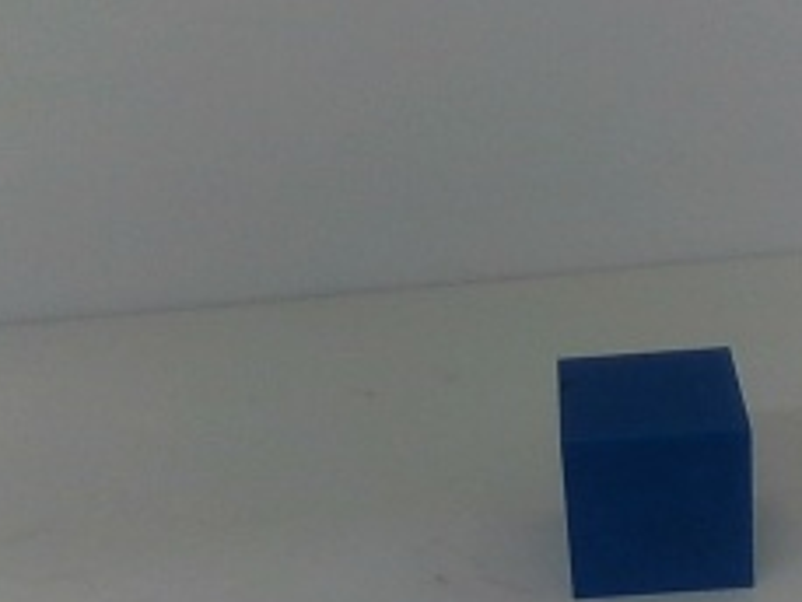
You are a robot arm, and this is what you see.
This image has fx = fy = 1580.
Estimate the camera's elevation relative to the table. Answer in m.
0.250
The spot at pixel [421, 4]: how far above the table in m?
0.118
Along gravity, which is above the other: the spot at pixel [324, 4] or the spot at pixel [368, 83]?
spot at pixel [324, 4]
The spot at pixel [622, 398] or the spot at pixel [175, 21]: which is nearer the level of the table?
spot at pixel [622, 398]
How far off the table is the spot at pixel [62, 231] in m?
0.036
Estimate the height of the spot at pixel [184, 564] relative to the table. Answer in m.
0.000
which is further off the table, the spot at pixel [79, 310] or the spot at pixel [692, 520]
spot at pixel [692, 520]
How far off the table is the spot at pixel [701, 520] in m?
0.023
